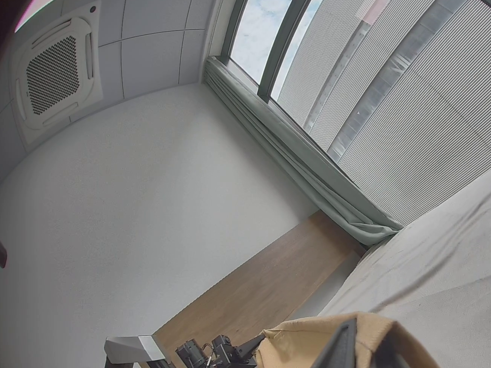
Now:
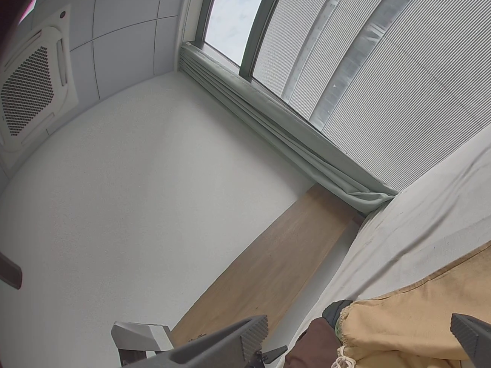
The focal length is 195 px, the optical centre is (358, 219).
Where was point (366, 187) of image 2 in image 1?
[370, 218]
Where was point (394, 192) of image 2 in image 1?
[399, 227]
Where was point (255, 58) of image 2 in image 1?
[274, 78]
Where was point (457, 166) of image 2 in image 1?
[464, 205]
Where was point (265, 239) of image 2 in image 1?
[258, 261]
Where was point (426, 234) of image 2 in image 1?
[416, 285]
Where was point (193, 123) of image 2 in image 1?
[208, 136]
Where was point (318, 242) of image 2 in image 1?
[313, 271]
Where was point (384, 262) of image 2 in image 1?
[368, 309]
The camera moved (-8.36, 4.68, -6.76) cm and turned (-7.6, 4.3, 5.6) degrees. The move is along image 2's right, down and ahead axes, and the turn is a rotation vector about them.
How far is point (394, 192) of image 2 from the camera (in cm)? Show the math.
Match in image 1: (399, 227)
Lens distortion: small
With the camera's turn undone = (399, 227) rotated by (7.6, -4.3, -5.6) degrees = (383, 198)
Disparity in x = 383 − 394 = -11 px
Pixels from centre = 383 − 358 = 25 px
Depth = (focal length × move right − pixels from centre × move ahead) / disparity = (195 × (-8.36) − 25 × (-6.76)) / (-11) = (-1630.2 − (-169)) / (-11) = -1461.2 / (-11) = 132.8 cm
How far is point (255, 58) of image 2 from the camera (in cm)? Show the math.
Match in image 1: (274, 78)
Lens distortion: too large to triangulate
Depth by eye ≈ 118.0 cm
